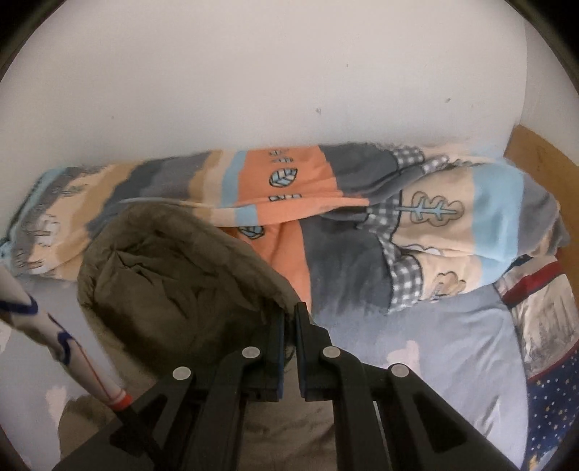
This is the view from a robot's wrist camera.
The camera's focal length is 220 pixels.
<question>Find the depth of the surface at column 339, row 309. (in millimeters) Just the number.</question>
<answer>288</answer>
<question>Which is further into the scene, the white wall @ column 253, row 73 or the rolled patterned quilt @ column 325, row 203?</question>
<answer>white wall</answer>
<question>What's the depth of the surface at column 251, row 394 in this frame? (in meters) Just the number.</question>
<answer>0.063</answer>
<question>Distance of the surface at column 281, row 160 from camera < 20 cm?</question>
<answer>No</answer>
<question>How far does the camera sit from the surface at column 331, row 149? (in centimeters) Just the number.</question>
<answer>43.7</answer>
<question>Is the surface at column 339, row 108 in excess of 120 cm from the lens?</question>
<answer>No</answer>
